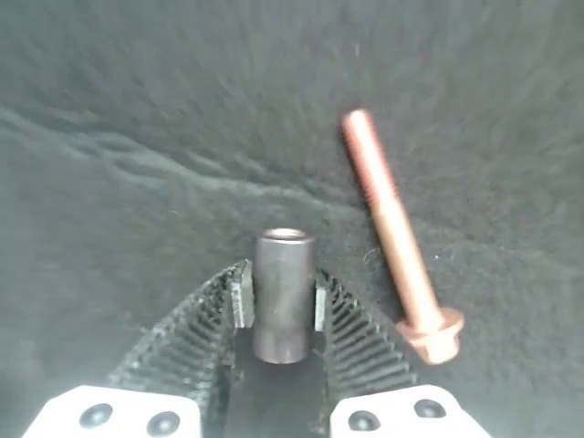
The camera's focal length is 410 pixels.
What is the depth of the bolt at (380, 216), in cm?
12.3
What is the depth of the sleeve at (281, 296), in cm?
11.8
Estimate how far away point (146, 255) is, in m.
0.147
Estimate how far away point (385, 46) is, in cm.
11.8
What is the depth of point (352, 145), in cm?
12.4
